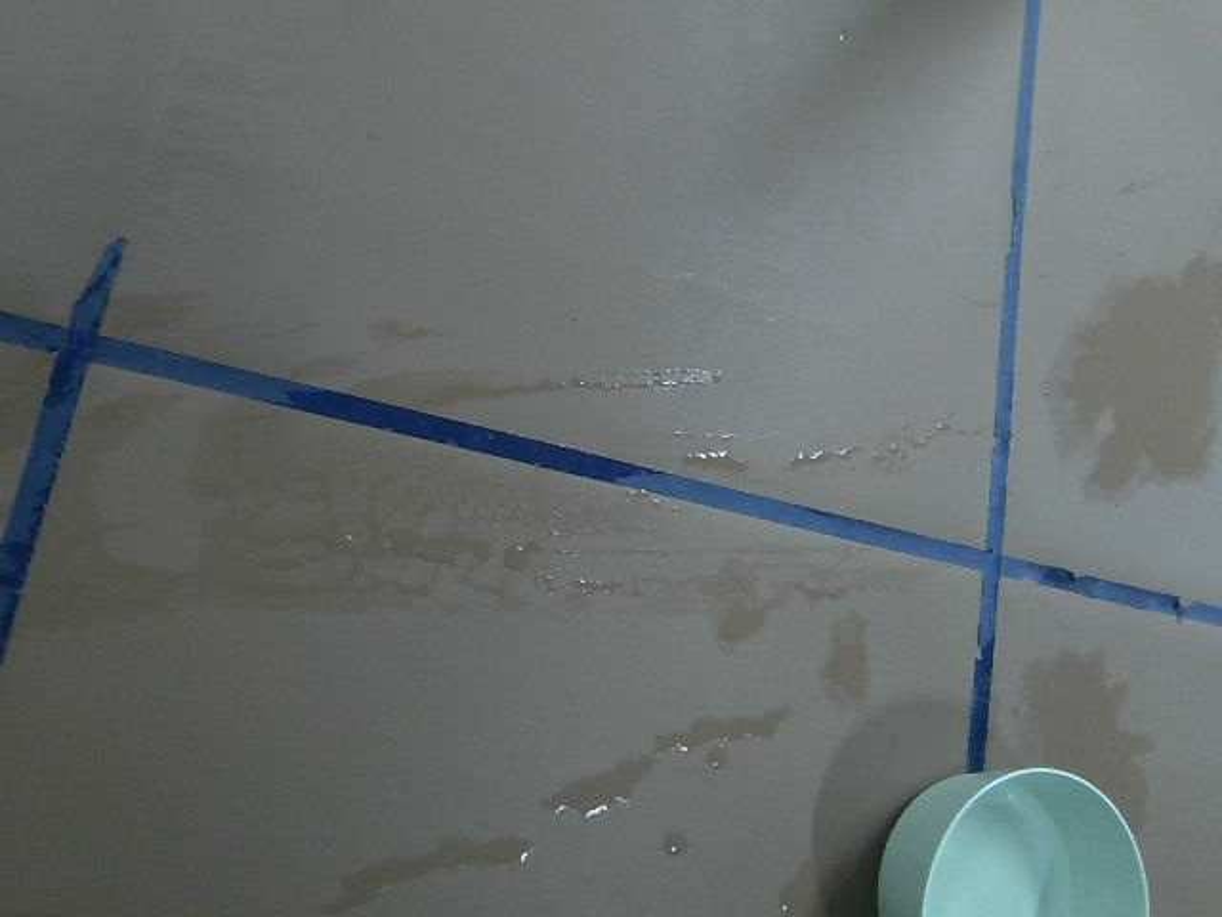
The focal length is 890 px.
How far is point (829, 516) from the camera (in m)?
0.398
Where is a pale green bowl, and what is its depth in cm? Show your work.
Pixel: (1020, 841)
Endpoints: (888, 842), (1135, 842)
Size in pixels = 1135 − 888 = 247 px
True size ≈ 10.7 cm
Distance = focal length × true size ÷ size in pixels = 890 × 10.7 ÷ 247 = 38.6 cm
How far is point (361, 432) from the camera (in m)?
0.332
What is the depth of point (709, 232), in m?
0.395
